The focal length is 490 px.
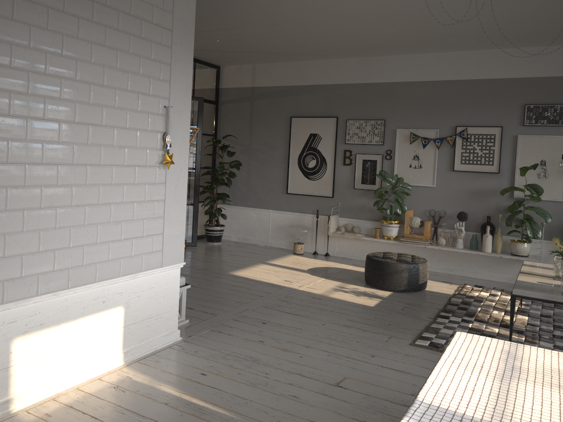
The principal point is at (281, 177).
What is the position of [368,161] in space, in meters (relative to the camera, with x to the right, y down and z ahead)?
(1.27, -0.23, 7.15)

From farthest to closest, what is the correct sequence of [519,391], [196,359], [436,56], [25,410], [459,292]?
[436,56]
[459,292]
[196,359]
[25,410]
[519,391]

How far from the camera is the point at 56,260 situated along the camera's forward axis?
8.96 feet

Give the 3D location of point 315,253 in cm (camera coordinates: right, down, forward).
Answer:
(52, 115, 743)

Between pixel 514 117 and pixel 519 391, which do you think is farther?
pixel 514 117

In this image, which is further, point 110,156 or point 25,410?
point 110,156

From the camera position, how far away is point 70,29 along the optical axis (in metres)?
2.71

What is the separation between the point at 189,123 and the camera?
3638 millimetres

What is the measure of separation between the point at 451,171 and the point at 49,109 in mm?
5332

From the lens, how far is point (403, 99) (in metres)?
6.91

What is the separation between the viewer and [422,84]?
6.78 metres

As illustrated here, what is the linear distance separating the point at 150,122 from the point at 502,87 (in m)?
4.85

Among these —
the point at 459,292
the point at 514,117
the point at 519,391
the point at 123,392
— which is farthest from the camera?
the point at 514,117

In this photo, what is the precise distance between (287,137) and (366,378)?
5.06m

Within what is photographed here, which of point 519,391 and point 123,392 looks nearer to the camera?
point 519,391

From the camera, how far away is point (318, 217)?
292 inches

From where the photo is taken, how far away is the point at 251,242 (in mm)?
8164

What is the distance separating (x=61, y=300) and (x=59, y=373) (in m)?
0.43

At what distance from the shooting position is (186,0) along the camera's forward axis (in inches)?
139

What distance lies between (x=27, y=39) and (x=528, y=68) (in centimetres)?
576

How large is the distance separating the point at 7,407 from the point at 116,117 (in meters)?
1.70

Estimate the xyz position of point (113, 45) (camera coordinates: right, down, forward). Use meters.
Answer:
(-1.03, -0.81, 2.98)

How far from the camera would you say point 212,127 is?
8.42 m
